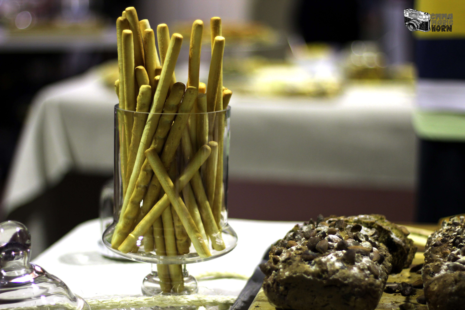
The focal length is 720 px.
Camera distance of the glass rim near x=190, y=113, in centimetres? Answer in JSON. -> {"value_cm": 70.5}
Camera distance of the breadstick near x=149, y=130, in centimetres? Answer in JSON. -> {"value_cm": 70.5}
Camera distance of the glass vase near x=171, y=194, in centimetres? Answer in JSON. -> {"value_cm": 70.1}
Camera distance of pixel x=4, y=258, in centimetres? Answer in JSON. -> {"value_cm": 66.7}
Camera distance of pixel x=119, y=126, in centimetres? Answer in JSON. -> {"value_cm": 73.4}
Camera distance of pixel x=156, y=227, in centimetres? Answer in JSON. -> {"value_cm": 71.3}
